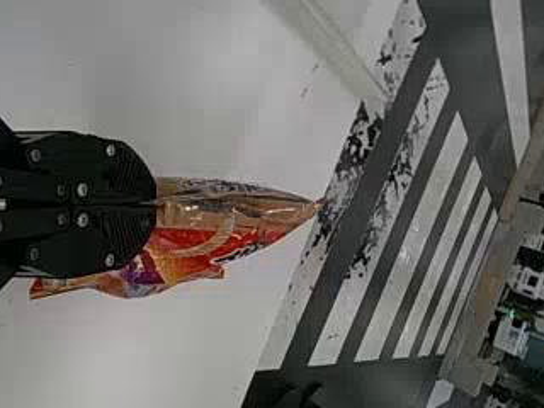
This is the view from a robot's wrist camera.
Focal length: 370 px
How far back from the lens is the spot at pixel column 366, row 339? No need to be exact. 118 in
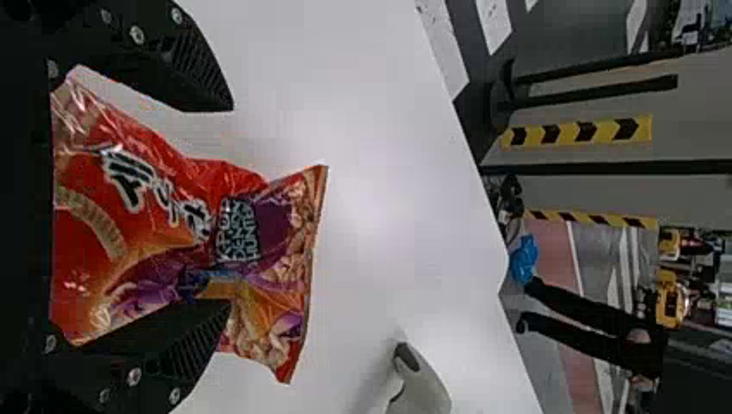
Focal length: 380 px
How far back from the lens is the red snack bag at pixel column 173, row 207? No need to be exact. 9 in
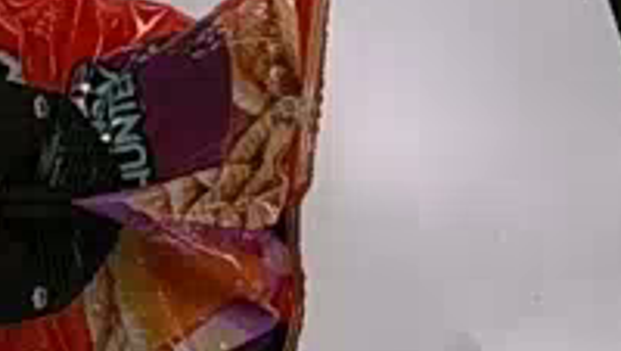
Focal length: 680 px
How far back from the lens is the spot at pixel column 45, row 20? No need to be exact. 10 in
